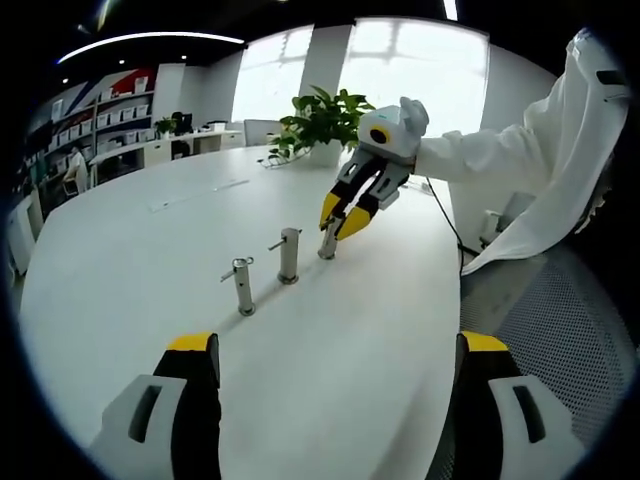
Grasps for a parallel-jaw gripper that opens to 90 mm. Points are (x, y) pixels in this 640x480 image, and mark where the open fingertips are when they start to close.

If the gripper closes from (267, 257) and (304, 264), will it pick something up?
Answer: Yes

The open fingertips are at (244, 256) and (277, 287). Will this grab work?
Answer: No

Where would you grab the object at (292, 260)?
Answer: [[266, 249], [308, 266]]

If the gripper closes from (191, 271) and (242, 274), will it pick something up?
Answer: No

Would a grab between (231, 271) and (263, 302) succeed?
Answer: Yes

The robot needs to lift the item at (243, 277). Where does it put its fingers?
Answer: [[212, 287], [270, 289]]

